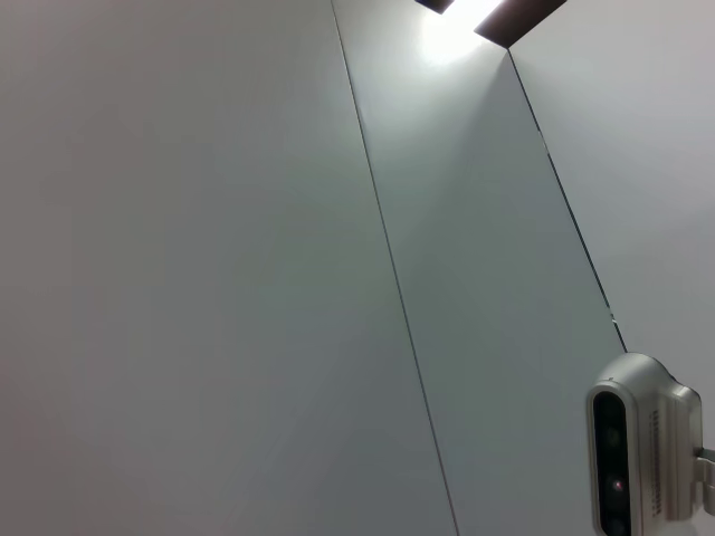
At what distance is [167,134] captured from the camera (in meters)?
0.588

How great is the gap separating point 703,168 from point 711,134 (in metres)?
0.040

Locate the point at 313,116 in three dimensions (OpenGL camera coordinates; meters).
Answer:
(-0.038, 0.162, -0.714)

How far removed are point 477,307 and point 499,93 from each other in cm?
41.2

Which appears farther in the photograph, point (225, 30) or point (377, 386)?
point (225, 30)

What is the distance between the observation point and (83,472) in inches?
16.73

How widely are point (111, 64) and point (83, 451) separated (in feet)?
1.093

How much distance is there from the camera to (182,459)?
46.4cm

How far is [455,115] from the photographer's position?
89.5cm

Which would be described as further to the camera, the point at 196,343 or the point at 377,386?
the point at 377,386

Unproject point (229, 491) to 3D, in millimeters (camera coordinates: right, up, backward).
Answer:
(-83, -153, -472)

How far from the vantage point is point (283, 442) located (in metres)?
0.513

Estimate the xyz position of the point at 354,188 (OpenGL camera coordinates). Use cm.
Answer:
(0.5, 8.6, -70.0)

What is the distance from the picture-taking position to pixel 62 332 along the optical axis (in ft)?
1.507

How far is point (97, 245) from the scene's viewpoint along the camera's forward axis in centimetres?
50.4

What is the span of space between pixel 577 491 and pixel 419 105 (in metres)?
0.480

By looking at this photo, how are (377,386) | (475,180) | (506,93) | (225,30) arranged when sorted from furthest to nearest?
(506,93)
(475,180)
(225,30)
(377,386)

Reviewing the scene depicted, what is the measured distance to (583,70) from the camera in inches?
38.35

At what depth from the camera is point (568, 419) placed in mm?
733

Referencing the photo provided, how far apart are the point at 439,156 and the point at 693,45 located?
1.117ft

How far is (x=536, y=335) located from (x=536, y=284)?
0.255ft

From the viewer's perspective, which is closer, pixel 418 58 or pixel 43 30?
pixel 43 30

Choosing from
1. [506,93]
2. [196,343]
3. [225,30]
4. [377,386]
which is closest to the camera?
[196,343]
